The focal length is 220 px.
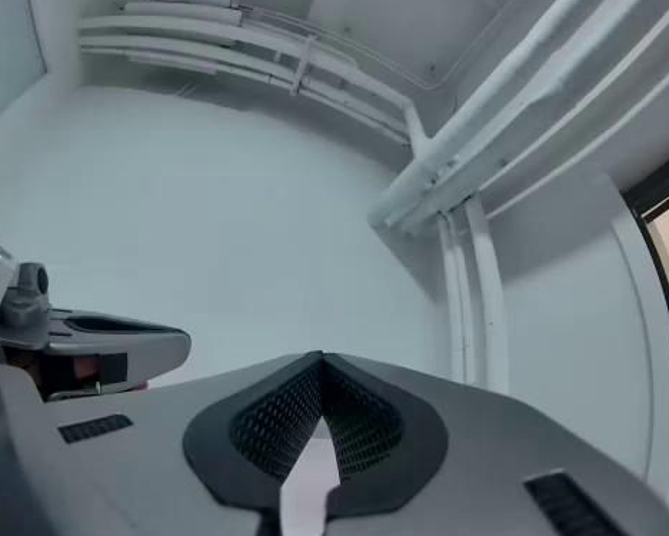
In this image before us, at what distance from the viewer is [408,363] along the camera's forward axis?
3.607 ft

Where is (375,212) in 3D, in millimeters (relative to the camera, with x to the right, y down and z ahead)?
(246, -331, 1256)

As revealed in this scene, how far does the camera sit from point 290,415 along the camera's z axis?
8.6 centimetres

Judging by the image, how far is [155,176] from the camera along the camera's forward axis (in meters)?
0.850

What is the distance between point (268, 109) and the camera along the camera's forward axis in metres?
1.344

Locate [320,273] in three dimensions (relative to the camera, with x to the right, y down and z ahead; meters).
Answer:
(-0.067, 0.029, 1.068)

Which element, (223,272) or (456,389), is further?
(223,272)

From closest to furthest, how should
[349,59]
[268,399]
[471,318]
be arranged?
[268,399]
[471,318]
[349,59]

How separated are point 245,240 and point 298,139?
88.0 centimetres

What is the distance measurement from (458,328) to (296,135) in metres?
1.536

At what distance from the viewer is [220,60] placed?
94.5 cm

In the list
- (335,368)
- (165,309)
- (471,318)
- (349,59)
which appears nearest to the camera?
(335,368)

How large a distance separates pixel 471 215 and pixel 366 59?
138.6 centimetres

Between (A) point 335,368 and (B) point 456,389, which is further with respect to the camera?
(A) point 335,368

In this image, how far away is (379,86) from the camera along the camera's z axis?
112.0 centimetres

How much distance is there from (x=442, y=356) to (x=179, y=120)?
85.57 inches

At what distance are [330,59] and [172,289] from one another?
1.545 metres

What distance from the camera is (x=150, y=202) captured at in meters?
0.811

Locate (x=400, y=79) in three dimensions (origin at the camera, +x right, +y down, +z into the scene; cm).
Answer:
(54.8, -146.5, 130.6)

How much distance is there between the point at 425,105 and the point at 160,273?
2.150 meters

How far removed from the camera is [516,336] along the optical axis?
804mm

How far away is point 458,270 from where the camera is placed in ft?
3.223

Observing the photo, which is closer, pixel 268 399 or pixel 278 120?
pixel 268 399
